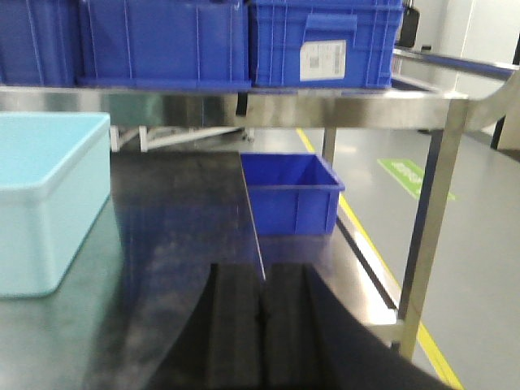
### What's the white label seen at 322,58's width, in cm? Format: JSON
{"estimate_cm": 9.2}

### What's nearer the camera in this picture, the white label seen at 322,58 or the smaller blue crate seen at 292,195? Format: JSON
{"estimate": "white label"}

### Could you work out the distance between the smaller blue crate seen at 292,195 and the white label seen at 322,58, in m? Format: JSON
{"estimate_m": 0.454}

